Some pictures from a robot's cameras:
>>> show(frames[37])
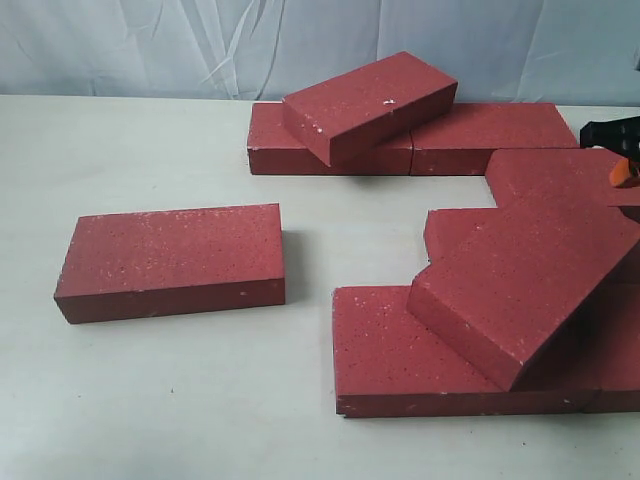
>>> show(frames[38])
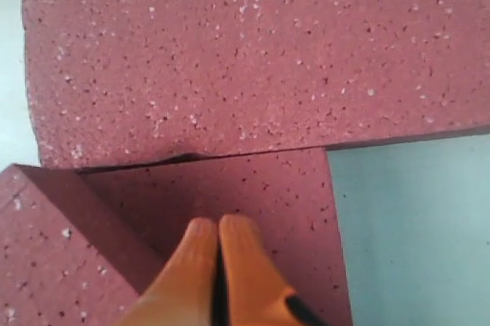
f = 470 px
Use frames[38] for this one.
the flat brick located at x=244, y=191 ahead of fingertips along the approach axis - 7 cm
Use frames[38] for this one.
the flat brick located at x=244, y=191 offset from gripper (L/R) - 1 cm to the right
